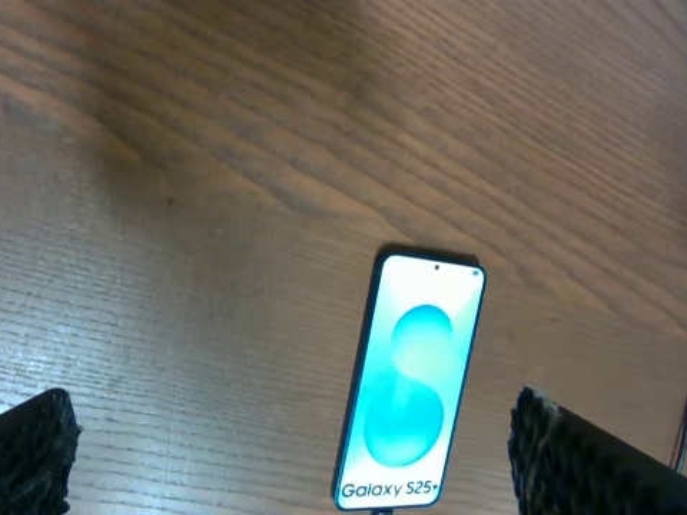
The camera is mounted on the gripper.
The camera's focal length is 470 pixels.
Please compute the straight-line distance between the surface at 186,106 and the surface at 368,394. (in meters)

0.182 meters or so.

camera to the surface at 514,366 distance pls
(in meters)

About 0.326 meters.

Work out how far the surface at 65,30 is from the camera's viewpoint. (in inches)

7.5 inches from the camera.

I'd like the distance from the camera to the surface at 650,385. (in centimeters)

The camera is 39.3 centimeters from the surface at 650,385.

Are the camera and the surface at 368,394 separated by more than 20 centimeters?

yep

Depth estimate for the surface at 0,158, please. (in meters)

About 0.185 meters.

